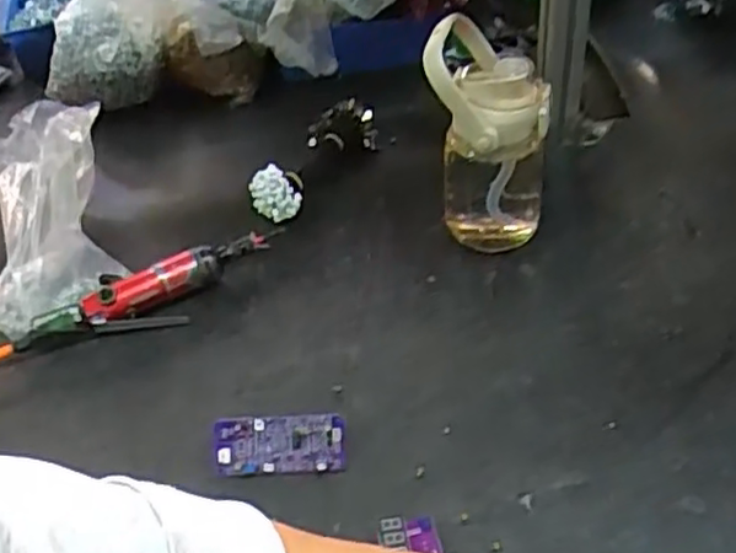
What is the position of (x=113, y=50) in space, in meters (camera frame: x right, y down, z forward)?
(-0.323, -0.286, 1.028)

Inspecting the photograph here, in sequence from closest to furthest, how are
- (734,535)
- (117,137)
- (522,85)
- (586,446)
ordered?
(734,535) < (586,446) < (522,85) < (117,137)

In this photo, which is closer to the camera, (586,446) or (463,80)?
(586,446)

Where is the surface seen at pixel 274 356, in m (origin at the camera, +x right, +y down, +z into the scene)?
(-0.090, 0.078, 0.780)

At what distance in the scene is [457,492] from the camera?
0.659 metres

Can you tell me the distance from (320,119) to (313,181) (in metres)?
0.080

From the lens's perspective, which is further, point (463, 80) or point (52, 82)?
point (52, 82)

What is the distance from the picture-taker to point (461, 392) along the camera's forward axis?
2.380 ft

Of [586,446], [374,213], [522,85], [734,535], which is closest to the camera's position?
[734,535]

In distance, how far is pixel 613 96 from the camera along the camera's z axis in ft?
3.278

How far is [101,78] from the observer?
1.016 m

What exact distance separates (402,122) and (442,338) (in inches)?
13.02

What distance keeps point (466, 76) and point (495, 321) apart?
0.236 metres

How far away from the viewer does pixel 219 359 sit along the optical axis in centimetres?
78.3

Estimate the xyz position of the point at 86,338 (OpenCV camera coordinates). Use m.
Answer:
(-0.277, 0.061, 0.795)

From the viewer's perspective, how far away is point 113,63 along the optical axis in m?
1.013

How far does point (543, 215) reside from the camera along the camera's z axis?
2.851 ft

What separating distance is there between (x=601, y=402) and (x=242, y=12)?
0.672 metres

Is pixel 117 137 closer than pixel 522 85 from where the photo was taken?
No

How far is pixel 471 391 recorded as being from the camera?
0.725 metres

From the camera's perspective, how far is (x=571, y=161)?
938 mm

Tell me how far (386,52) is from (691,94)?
0.431 meters

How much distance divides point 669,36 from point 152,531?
1.095 meters
